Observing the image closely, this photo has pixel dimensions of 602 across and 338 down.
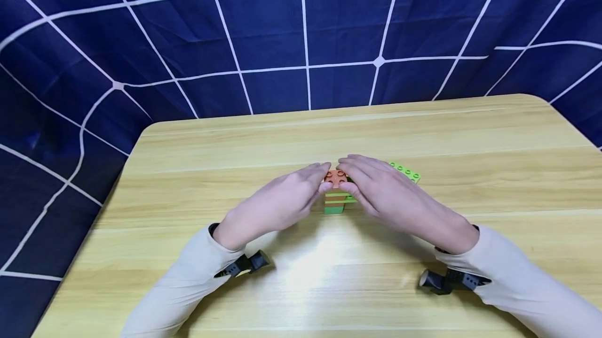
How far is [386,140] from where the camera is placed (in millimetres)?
461

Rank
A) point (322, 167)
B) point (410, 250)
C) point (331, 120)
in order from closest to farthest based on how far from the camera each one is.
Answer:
point (322, 167) → point (410, 250) → point (331, 120)

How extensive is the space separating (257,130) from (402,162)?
0.33 m

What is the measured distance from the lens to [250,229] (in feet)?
0.84

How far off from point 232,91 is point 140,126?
0.923 feet

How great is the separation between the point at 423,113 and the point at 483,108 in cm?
14.7

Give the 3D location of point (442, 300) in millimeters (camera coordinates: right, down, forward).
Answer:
(212, 209, 312)

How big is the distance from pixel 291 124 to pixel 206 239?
1.179 ft

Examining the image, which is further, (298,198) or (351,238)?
(351,238)

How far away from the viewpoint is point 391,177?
271 mm

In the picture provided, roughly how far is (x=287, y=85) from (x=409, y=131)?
30.1 centimetres

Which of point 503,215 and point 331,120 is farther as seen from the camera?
point 331,120

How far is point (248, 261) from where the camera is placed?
290 millimetres

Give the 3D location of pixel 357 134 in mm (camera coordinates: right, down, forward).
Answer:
(139, -83, 477)

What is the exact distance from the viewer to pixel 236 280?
35.2 centimetres

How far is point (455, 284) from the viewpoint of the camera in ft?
0.85

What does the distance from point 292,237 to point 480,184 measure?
36.3 cm

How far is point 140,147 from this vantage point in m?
0.54

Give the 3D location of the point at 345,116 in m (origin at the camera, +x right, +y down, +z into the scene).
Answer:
(0.127, -0.141, 0.535)

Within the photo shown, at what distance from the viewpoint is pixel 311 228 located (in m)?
0.39

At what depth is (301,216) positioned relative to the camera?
10.53 inches

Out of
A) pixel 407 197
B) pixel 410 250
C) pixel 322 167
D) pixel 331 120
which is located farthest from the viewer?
pixel 331 120
